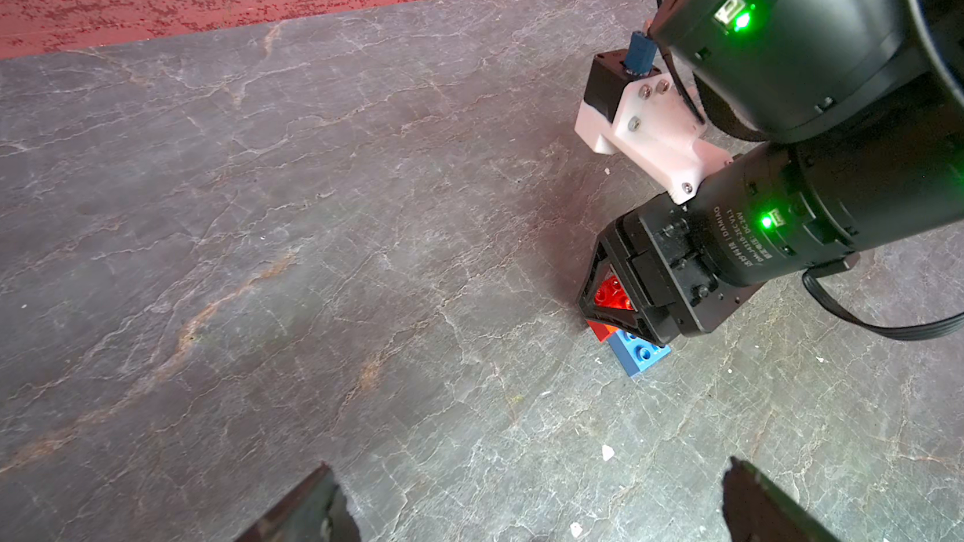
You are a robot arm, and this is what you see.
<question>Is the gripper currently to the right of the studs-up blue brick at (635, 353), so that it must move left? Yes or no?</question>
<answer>no</answer>
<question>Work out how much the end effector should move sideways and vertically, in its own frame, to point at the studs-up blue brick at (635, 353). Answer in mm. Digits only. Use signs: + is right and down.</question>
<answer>(75, 97)</answer>
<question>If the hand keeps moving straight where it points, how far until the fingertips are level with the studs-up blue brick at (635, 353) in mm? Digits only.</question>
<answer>165</answer>
